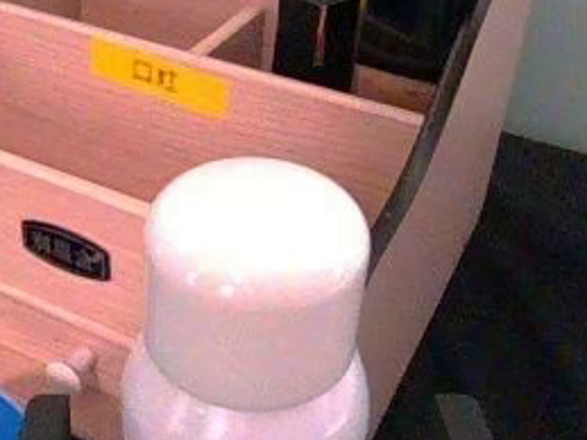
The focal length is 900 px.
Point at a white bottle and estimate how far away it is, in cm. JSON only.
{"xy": [243, 400], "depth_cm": 13.9}
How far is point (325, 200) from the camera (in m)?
0.15
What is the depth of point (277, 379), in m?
0.14
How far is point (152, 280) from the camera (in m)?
0.15
